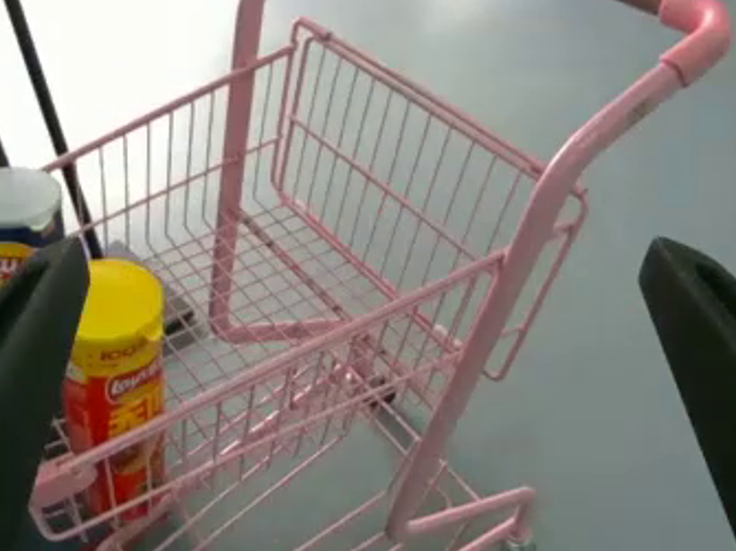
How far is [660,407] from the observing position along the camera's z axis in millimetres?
1394

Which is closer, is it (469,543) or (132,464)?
(132,464)

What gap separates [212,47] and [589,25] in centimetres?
126.2

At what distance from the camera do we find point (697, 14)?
1.762 feet

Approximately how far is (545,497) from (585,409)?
0.684ft

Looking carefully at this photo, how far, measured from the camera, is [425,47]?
232.1 centimetres

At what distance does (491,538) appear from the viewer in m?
1.086

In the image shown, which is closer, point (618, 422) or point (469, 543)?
point (469, 543)

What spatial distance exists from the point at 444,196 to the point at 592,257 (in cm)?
35.6

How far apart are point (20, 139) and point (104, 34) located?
0.585 metres

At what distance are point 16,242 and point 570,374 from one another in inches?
45.55

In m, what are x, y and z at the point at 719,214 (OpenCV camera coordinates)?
(0.839, -0.146, 1.832)

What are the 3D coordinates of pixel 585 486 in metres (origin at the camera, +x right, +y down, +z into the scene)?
(0.365, 0.362, 1.265)

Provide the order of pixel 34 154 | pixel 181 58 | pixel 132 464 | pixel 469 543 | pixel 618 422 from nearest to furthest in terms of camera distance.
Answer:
pixel 132 464, pixel 469 543, pixel 618 422, pixel 34 154, pixel 181 58

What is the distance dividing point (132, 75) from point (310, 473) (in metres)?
1.433

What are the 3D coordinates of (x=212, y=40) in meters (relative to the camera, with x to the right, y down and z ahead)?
(-0.504, -0.745, 2.272)

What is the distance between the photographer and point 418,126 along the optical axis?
6.320 feet

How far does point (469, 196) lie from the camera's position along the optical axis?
1717mm

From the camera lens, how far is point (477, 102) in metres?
2.137

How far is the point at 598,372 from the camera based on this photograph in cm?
143.2

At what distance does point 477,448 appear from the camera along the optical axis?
1288mm

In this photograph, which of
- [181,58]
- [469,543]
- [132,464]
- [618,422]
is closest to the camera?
[132,464]

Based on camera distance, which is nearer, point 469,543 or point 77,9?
point 469,543
